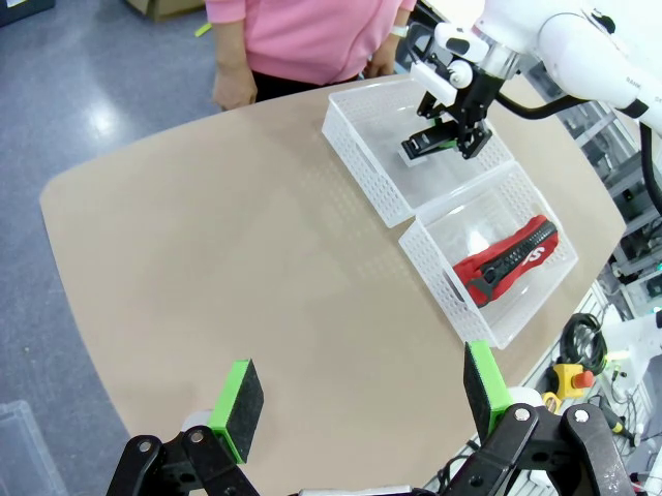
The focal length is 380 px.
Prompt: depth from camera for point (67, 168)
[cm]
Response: 129.7

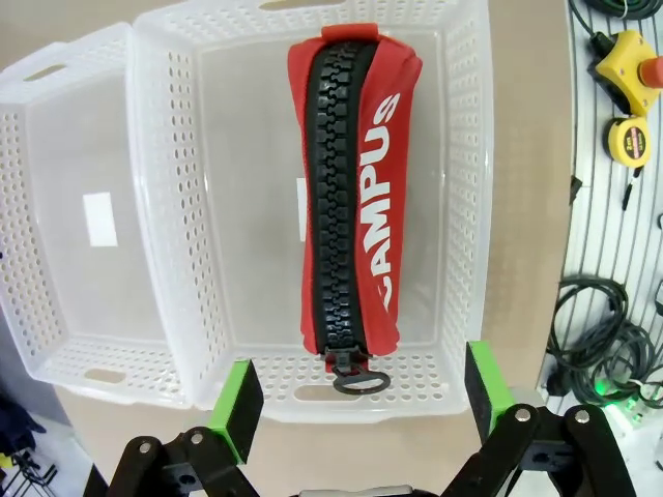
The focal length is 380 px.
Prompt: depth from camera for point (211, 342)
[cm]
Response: 29.5

